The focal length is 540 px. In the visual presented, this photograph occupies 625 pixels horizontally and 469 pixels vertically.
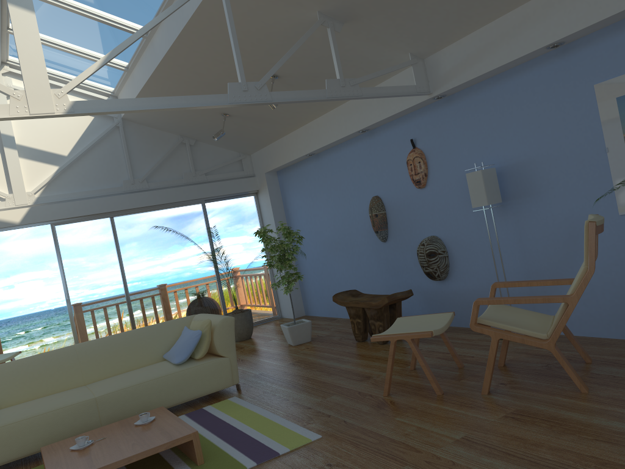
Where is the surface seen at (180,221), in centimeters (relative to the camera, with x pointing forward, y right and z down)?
(769, -188, -18)

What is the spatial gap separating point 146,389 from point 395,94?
3.17m

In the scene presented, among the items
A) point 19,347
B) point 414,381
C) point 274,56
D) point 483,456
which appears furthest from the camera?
point 19,347

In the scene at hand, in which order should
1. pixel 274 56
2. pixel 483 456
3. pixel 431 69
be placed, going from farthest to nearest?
pixel 274 56 → pixel 431 69 → pixel 483 456

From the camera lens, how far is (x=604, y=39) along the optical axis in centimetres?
371

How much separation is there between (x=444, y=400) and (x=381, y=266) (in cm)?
292

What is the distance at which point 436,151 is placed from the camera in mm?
5242

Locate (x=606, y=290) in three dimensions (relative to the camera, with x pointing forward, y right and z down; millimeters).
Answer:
(4020, 2183, 419)

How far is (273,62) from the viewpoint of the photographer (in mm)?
5311

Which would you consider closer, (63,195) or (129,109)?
(129,109)

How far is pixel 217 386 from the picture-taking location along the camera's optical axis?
14.8 feet

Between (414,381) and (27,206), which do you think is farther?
(27,206)

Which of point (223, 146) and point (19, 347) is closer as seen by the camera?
point (223, 146)

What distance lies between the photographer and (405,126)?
5.55 metres

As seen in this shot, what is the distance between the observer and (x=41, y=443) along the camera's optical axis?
3.84 metres

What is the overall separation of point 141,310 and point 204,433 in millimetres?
3947

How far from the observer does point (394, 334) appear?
3.73 m

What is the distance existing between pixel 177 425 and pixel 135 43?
4302 mm

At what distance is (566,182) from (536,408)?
1879 mm

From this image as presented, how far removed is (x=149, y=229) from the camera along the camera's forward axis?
746 centimetres

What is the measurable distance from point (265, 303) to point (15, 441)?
4736 millimetres

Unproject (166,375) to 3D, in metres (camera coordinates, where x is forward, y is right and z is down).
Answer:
(4.33, -1.17, 1.13)

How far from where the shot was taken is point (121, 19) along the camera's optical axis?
18.0 feet
